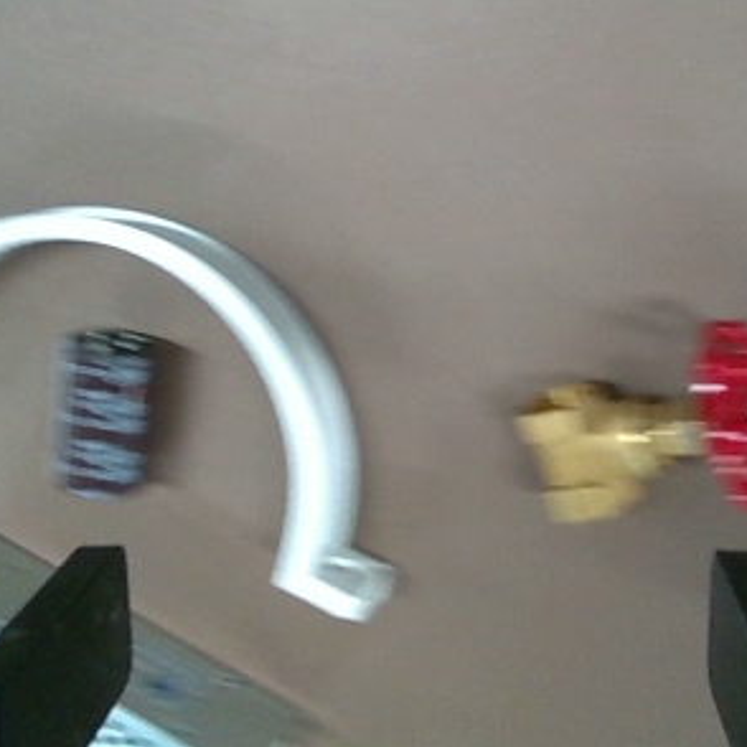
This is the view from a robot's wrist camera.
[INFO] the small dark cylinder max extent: 50 mm.
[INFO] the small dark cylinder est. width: 28 mm.
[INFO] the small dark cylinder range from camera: 297 mm.
